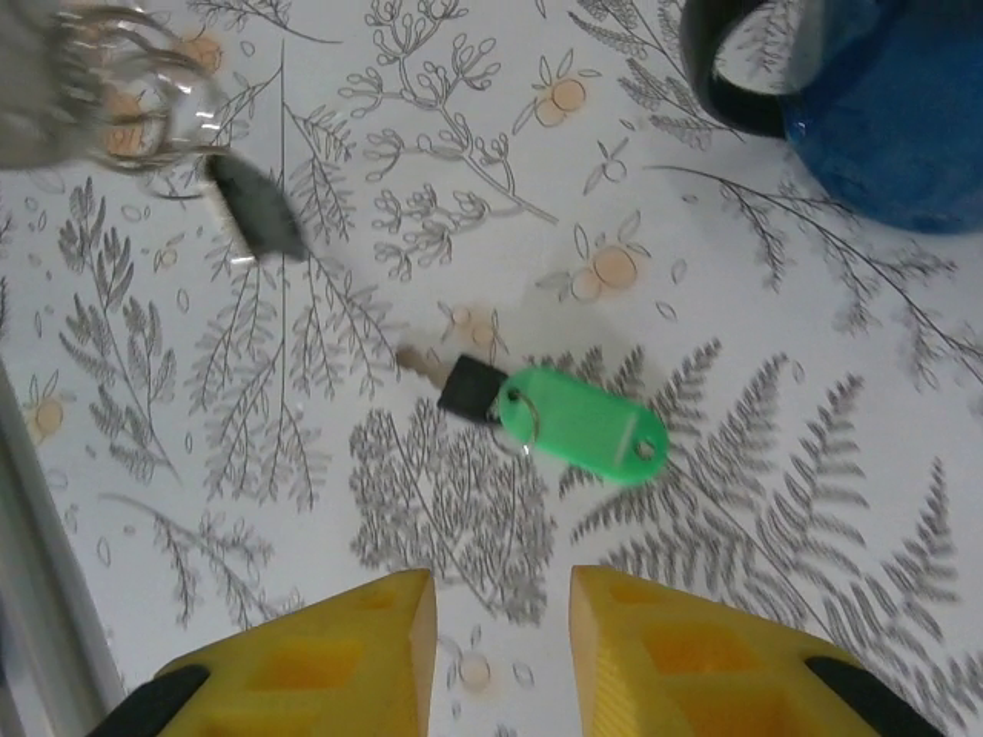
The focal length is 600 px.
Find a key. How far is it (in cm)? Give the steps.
Pixel: (469, 384)
Opposite edges: (438, 406), (461, 355)
Span in the image = sqrt((461 - 438)**2 + (406 - 355)**2) = 56 px
Physical span ~ 1.6 cm
Depth = focal length * physical span / span in the image = 600 * 1.6 / 56 = 17.1 cm
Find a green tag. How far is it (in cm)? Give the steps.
Pixel: (555, 413)
Opposite edges: (500, 393), (665, 456)
Span in the image = sqrt((665 - 500)**2 + (456 - 393)**2) = 177 px
Physical span ~ 4.9 cm
Depth = focal length * physical span / span in the image = 600 * 4.9 / 177 = 16.6 cm
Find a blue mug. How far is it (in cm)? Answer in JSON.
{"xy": [882, 118], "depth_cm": 12.7}
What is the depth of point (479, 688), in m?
0.165
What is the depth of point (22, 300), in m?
0.210
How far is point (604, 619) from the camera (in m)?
0.072
